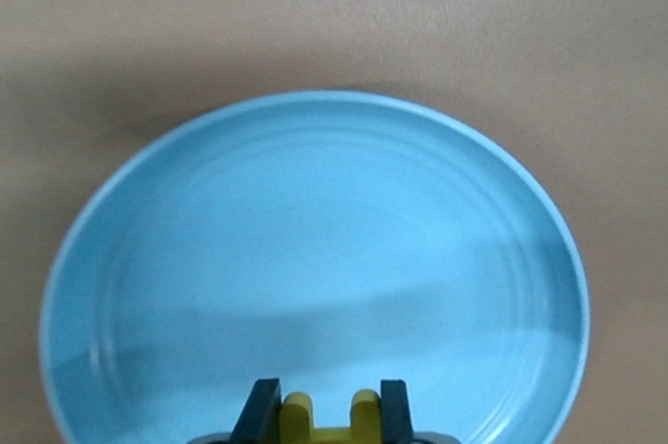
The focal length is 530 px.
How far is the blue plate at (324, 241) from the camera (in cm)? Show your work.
Physical size ≈ 18.4 cm
Edge pixels: (48, 285), (581, 273)
Apparent size = √((581 − 48)² + (285 − 273)²) = 533 px
Depth = focal length × physical size ÷ apparent size = 530 × 18.4 ÷ 533 = 18.3 cm
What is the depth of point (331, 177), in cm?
19.0
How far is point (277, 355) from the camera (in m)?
0.21
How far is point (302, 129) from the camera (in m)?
0.18
